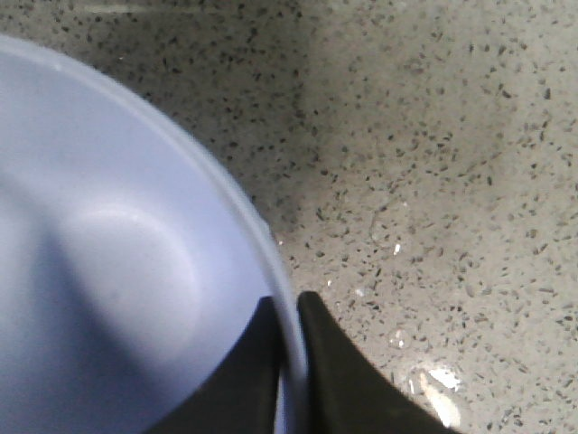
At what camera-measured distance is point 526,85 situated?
0.486 feet

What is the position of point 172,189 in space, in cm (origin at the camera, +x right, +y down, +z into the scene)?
(-3.5, -0.5, 12.9)

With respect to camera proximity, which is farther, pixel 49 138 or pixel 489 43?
pixel 489 43

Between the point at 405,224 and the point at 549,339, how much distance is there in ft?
0.208

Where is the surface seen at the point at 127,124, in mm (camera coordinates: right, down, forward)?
(-42, -21, 113)

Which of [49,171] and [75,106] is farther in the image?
[49,171]

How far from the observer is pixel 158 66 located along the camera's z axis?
158 mm

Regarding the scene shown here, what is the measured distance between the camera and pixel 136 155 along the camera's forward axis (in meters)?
0.122

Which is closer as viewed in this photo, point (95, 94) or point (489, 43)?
point (95, 94)

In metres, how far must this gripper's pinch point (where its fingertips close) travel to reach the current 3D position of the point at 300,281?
0.043

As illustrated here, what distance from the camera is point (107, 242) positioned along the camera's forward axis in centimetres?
14.4

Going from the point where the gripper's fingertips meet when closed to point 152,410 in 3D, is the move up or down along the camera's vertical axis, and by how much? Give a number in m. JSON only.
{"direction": "down", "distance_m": 0.033}

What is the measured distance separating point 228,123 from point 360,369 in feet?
0.341

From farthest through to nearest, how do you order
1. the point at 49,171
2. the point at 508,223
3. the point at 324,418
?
the point at 508,223, the point at 49,171, the point at 324,418

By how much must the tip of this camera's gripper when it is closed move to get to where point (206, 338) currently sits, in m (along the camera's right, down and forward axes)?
(-0.028, 0.009, 0.023)

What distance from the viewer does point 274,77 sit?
155mm

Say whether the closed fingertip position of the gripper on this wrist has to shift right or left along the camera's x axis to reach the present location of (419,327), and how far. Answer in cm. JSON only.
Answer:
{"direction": "right", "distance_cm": 4.4}

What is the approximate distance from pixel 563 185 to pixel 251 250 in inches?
4.22

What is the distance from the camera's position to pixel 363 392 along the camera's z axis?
0.071 metres

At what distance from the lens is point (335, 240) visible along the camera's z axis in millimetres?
158

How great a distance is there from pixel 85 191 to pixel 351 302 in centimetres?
9.6

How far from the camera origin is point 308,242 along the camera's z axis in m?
0.159

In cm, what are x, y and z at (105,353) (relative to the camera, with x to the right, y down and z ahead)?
(-6.2, 4.8, 14.7)

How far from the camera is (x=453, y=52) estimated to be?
14.9 centimetres

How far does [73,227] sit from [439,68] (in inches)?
5.17

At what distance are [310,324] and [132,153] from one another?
68 mm

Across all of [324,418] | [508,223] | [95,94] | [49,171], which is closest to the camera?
[324,418]
